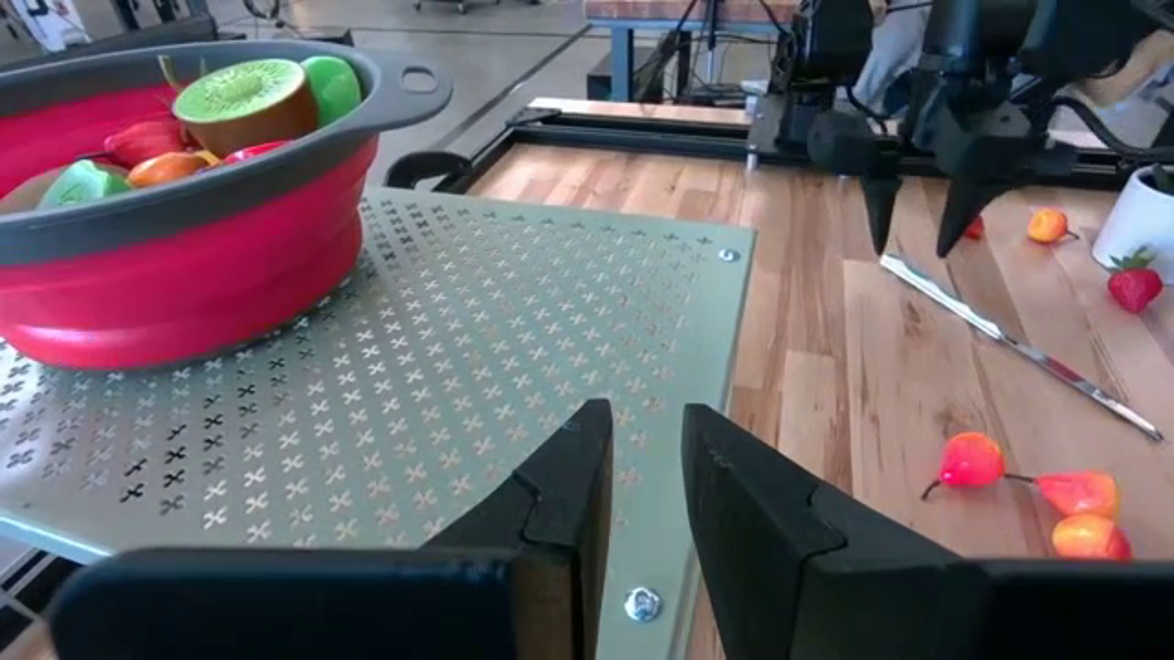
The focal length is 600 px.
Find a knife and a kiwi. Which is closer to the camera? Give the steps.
Knife: at (890, 263), depth: about 53.8 cm
Kiwi: at (246, 107), depth: about 22.5 cm
Depths: 22.5 < 53.8
Answer: kiwi
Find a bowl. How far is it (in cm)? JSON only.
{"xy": [156, 274], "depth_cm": 18.0}
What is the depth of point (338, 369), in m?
0.223
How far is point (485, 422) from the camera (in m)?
0.200
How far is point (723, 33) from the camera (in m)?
1.720
